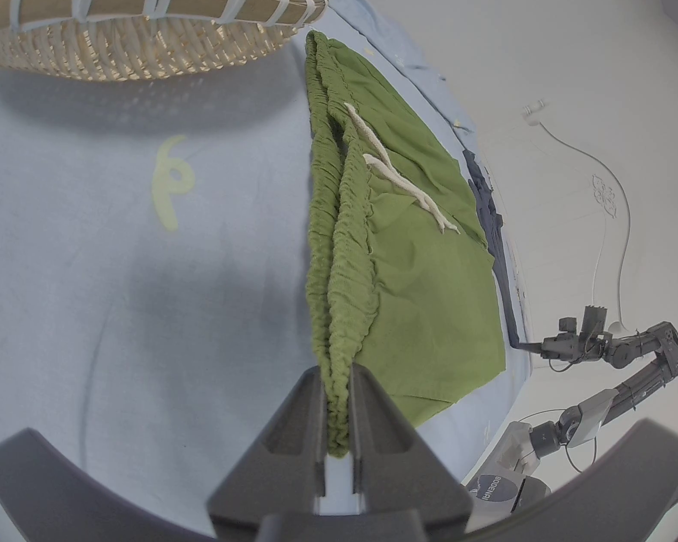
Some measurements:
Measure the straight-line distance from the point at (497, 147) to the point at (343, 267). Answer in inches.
It's about 60.0 inches.
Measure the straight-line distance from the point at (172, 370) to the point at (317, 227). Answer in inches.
It's about 3.9 inches.
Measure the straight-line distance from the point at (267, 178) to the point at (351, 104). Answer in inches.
It's about 4.4 inches.
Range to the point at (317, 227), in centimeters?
Maybe 12.0 centimeters.
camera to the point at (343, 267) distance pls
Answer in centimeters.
Looks like 10.6 centimeters.
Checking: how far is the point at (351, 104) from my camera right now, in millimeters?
About 165 millimeters from the camera.
